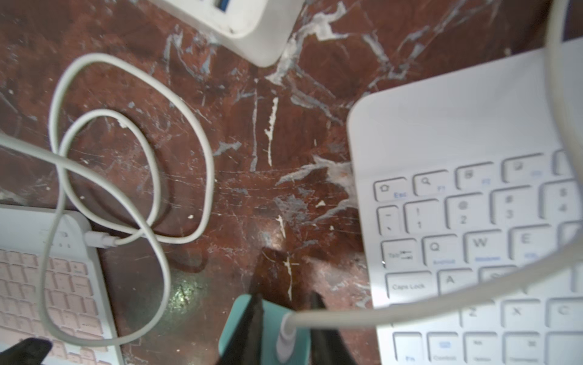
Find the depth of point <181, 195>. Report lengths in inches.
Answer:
Approximately 4.9 inches
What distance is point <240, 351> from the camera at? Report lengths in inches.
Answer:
Approximately 2.5 inches
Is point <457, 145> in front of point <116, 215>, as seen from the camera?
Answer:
Yes
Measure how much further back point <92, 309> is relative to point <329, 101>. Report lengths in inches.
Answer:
Approximately 2.5 inches
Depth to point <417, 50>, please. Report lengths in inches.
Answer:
Approximately 3.4 inches
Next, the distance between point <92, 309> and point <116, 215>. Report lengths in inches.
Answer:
Approximately 3.2 inches
